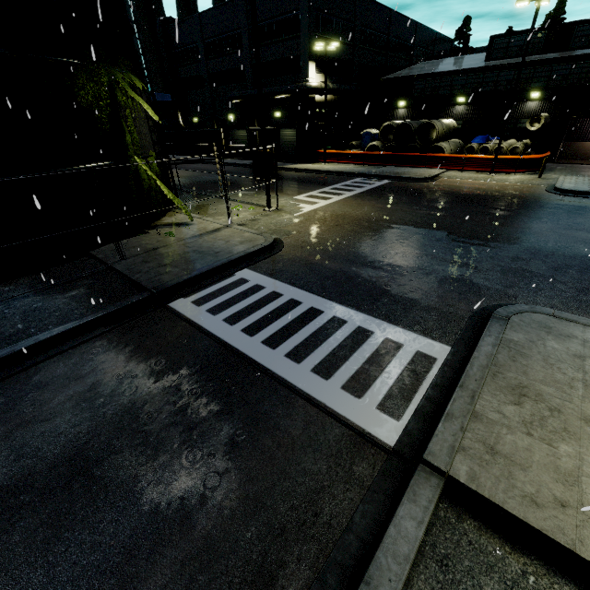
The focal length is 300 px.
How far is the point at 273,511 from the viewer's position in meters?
3.73

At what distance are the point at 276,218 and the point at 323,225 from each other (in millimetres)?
2484

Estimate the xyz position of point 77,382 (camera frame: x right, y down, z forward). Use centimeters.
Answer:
(-424, 170, 576)

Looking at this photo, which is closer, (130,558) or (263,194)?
(130,558)

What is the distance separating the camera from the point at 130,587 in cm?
316

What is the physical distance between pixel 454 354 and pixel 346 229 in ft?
27.4

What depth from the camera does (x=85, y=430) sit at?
15.9 feet

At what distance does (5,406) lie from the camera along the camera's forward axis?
5.32 meters

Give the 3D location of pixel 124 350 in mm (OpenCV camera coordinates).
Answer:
(-3759, 1233, 6520)

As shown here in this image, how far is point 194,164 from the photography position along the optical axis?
120 ft

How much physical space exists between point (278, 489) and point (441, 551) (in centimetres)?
204

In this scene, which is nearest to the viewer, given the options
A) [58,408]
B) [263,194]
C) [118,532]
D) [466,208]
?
[118,532]

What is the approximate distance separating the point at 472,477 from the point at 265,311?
210 inches

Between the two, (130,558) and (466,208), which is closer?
(130,558)

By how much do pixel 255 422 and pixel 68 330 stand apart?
16.9 feet

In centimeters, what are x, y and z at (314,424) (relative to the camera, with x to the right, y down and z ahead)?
(32, 210, 477)

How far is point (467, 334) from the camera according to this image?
648cm

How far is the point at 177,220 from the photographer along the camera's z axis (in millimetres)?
14305

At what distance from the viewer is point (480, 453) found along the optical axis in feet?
13.1

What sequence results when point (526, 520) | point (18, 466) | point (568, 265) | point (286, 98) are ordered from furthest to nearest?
1. point (286, 98)
2. point (568, 265)
3. point (18, 466)
4. point (526, 520)

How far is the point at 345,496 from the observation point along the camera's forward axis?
12.6ft

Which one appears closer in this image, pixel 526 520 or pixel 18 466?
pixel 526 520

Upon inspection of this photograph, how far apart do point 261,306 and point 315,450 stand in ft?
13.8
